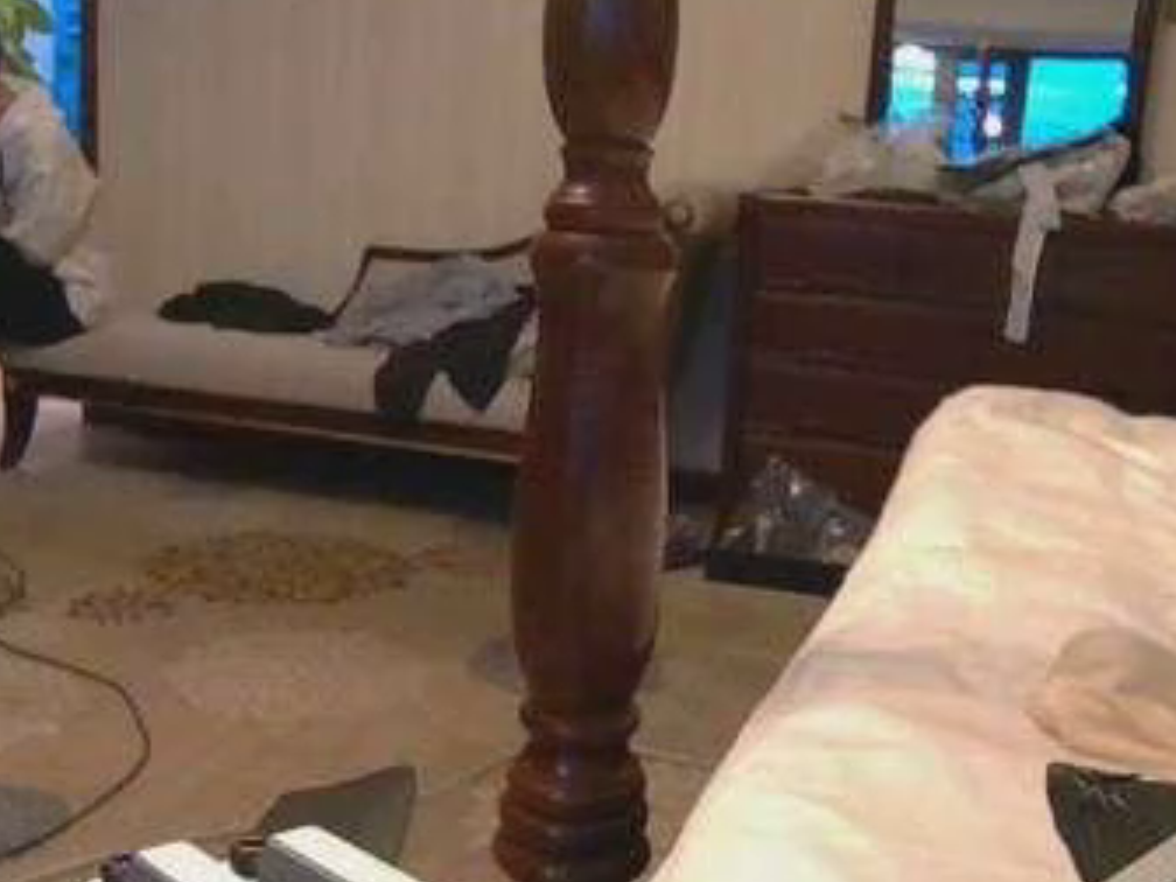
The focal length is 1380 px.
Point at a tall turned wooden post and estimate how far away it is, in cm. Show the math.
Location: (596, 484)
Edges: (534, 260), (673, 267)
Size in the image = √((673 - 534)² + (267 - 260)²) = 139 px
Actual size ≈ 8.5 cm
Depth = focal length · actual size / size in the image = 1380 · 8.5 / 139 = 84.4 cm
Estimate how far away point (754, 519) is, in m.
3.345
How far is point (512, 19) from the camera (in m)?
3.954
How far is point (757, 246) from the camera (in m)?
3.381
